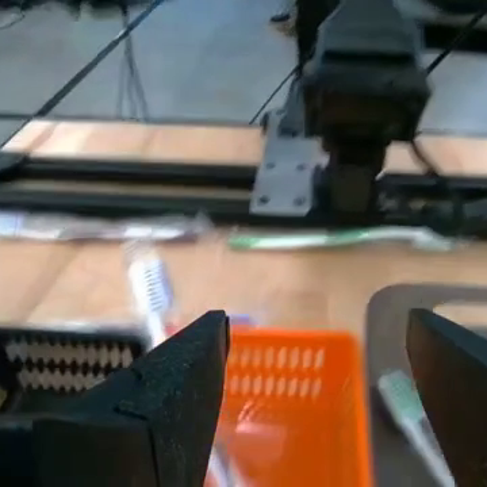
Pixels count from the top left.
To centre the black basket near (x=14, y=369) in view, should the wrist camera pan left or right?
Answer: left
To centre the black basket near (x=14, y=369), which direction would be counterproductive to pan, right or left?
Answer: right
